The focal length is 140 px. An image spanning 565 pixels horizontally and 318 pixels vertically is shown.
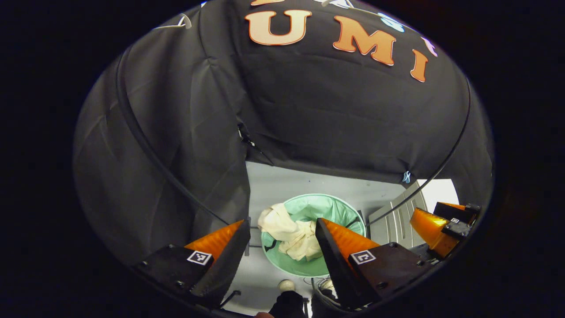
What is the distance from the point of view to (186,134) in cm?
60.5

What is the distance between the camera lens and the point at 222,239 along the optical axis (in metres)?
0.101

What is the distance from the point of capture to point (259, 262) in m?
0.720

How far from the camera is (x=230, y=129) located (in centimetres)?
90.7

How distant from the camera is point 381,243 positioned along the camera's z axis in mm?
622

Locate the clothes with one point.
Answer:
(289, 234)

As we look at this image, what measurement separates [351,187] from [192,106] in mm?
1457

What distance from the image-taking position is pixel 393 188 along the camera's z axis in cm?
118.8

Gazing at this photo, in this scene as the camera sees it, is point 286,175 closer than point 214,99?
No

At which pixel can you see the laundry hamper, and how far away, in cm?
(348,211), 53.4 cm

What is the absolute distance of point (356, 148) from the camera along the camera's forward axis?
3.303 ft

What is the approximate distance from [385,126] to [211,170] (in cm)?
122.1

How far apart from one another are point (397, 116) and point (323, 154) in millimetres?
708

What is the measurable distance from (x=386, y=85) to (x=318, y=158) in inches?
34.35

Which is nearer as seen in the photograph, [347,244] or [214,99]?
[347,244]

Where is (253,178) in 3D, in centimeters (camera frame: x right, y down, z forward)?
(-28.3, 18.3, 131.8)

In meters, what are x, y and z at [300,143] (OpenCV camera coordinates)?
(0.141, -0.163, 1.107)

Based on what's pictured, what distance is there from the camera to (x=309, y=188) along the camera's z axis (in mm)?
1246

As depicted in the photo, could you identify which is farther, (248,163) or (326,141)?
(248,163)
